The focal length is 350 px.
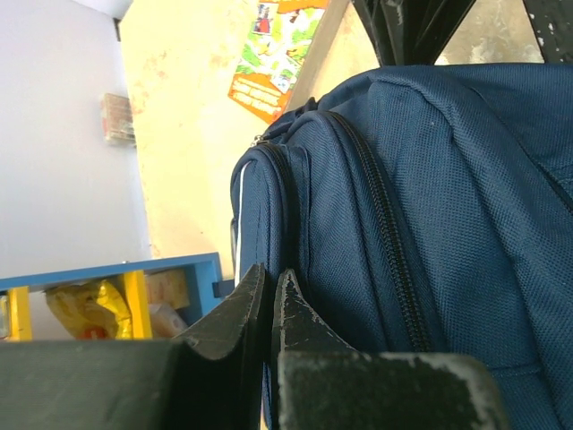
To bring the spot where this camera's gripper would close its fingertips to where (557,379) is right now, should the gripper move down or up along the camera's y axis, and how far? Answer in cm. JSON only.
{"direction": "down", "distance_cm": 3.4}

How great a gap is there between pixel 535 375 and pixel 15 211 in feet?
2.46

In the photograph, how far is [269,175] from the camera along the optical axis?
0.16m

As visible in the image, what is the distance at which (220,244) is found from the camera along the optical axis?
576 millimetres

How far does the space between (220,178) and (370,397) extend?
1.843 ft

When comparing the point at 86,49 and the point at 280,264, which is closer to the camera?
the point at 280,264

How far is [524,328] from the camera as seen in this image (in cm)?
13.1

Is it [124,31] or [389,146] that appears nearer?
[389,146]

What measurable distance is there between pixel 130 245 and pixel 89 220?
9.3 centimetres

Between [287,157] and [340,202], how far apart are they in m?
0.04

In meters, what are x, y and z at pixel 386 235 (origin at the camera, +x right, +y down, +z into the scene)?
(0.039, 0.007, 0.144)

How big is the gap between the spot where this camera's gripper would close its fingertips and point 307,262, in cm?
1.7

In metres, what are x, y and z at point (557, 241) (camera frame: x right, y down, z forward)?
(0.097, 0.009, 0.126)

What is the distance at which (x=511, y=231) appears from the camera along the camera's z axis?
13.2 cm

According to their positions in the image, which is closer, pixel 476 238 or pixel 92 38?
pixel 476 238

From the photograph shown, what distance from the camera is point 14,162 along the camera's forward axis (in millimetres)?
622

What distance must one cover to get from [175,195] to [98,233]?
18.6 centimetres

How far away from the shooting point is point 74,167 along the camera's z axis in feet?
2.28

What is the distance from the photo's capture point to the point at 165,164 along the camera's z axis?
2.252ft

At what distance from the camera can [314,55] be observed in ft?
1.37

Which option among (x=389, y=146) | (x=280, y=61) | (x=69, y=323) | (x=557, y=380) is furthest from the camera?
(x=69, y=323)

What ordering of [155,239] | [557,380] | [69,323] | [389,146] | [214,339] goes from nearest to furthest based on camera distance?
[214,339], [557,380], [389,146], [69,323], [155,239]

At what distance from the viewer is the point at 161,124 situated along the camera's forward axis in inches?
27.25

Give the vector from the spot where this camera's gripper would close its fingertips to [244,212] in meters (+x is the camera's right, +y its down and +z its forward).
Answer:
(-0.015, -0.027, 0.024)

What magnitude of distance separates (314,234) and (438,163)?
6.0 cm

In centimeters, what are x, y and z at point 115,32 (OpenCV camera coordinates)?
(-42.9, -44.9, 83.8)

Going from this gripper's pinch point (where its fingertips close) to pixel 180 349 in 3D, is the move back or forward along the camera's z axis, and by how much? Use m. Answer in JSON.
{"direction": "back", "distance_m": 0.112}
